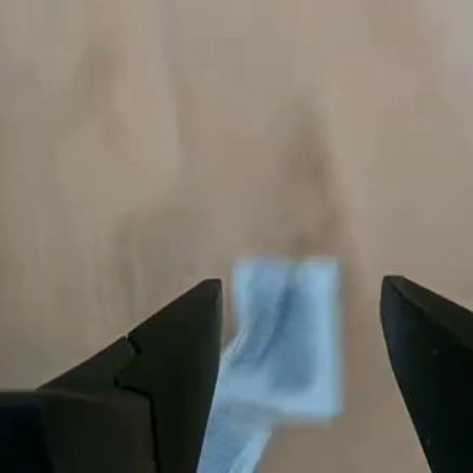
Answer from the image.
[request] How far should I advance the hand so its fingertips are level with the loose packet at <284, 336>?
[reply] 3.3 cm.
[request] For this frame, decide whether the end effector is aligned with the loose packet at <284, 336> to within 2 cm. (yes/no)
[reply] No.
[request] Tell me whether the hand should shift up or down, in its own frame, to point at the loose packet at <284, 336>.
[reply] Down.
